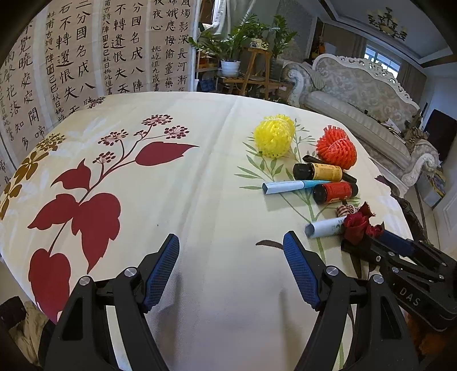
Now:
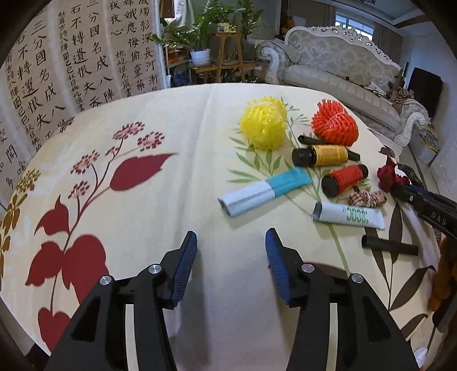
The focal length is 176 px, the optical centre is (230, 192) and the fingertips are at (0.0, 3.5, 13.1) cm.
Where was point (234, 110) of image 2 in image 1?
[252, 122]
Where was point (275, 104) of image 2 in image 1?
[286, 121]
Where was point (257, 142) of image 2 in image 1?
[266, 149]
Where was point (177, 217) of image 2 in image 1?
[189, 195]
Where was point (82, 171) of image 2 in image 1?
[110, 144]
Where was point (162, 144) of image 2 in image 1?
[186, 137]
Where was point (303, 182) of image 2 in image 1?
[297, 188]
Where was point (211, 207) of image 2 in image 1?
[218, 193]
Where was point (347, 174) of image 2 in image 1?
[336, 187]
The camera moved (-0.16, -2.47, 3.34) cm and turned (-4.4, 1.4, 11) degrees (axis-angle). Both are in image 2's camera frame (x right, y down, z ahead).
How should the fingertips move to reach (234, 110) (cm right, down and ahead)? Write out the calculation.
Same point in image 1: (252, 122)
Lens distortion: small
Without the rotation = (252, 122) rotated by (4.4, -1.4, -11) degrees = (233, 103)
Parallax in y = 103 - 110 = -7 px, too small to triangulate
Depth by eye ~ 26.7 cm
Right of the camera ~ 0.6 cm
Down from the camera ~ -13.5 cm
Offset = (right, down, depth) - fingertips = (0.6, -13.5, 26.7) - (0.0, 3.5, 13.1) = (0.6, -17.0, 13.6) cm
Would closing now pinch that exact spot? no
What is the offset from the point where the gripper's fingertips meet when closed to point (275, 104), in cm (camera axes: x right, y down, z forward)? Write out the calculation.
Same point in image 1: (286, 121)
Lens distortion: too large to triangulate
Depth by eye ~ 18.6 cm
Right of the camera ~ 5.3 cm
Down from the camera ~ -10.5 cm
Offset = (right, down, depth) - fingertips = (5.3, -10.5, 18.6) - (0.0, 3.5, 13.1) = (5.3, -14.0, 5.5) cm
Would closing now pinch that exact spot? no
